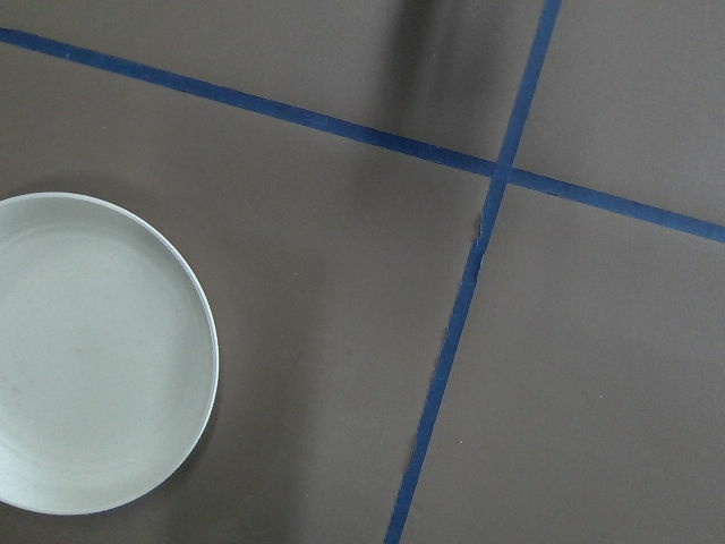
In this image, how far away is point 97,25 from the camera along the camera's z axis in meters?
0.335

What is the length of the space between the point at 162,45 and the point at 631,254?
331mm

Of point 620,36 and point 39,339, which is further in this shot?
point 39,339

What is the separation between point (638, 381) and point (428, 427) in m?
0.142

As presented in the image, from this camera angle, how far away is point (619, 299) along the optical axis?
341mm

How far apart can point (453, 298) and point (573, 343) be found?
0.085 meters

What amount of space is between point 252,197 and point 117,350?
0.137 metres

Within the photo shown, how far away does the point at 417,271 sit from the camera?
34.3cm

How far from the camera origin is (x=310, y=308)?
1.139ft

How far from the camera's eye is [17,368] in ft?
1.151

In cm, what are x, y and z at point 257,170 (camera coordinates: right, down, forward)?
(-6.8, -6.5, 34.1)

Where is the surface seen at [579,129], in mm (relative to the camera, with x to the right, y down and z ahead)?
(138, -90, 333)

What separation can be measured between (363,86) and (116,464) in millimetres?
299

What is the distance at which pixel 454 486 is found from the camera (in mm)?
354

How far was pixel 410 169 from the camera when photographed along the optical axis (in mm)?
338

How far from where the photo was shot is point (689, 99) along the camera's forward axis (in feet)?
1.082

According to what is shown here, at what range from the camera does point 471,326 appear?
345mm

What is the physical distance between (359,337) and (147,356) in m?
0.142

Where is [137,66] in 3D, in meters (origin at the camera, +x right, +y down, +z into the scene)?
(-0.145, -0.131, 0.336)
